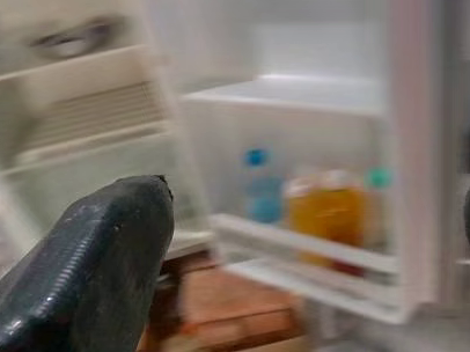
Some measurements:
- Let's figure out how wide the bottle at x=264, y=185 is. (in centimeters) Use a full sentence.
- In reality, the bottle at x=264, y=185 is 5.4 cm wide.
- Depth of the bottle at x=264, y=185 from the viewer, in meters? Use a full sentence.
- The estimated depth of the bottle at x=264, y=185 from the camera is 0.737 m.
